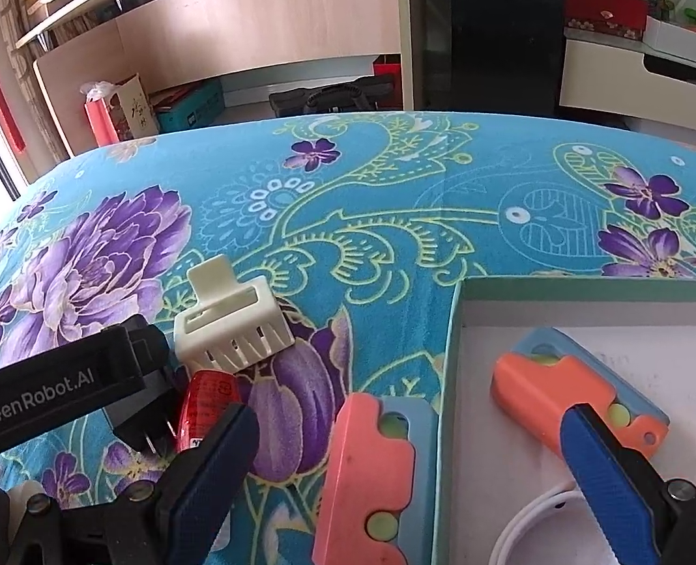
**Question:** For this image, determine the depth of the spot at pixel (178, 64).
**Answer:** Approximately 1327 millimeters.

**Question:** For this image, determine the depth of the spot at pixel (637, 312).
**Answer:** Approximately 149 millimeters.

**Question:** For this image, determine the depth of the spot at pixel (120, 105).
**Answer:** Approximately 1105 millimeters.

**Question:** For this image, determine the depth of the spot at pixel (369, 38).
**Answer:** Approximately 1155 millimeters.

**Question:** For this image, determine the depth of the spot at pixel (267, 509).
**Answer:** Approximately 136 millimeters.

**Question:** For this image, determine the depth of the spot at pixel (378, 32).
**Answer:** Approximately 1134 millimeters.

